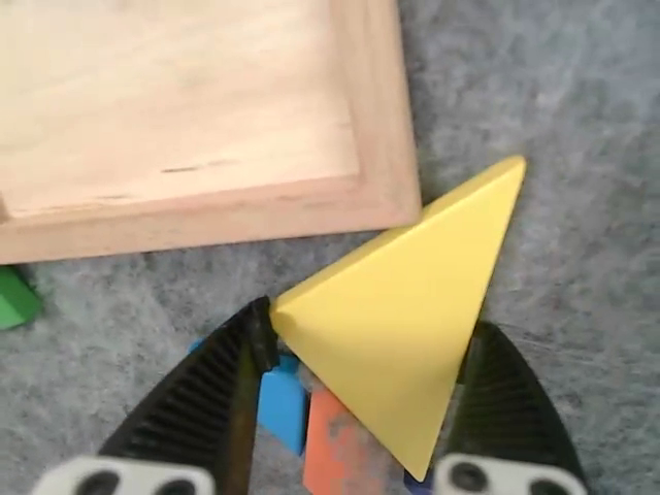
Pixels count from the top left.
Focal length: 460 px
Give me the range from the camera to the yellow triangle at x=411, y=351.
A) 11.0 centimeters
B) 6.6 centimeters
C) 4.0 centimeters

A) 11.0 centimeters

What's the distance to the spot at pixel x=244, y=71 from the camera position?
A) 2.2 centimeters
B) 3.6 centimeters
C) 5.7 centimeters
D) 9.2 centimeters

D) 9.2 centimeters

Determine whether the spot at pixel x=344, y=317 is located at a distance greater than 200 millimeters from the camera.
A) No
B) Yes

A) No

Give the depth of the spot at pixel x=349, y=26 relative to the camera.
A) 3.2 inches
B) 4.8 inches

A) 3.2 inches

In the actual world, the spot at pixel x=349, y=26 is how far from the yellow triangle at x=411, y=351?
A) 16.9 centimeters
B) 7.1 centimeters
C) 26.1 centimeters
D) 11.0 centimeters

B) 7.1 centimeters

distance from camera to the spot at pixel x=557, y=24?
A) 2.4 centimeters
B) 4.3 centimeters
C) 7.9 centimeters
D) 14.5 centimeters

C) 7.9 centimeters

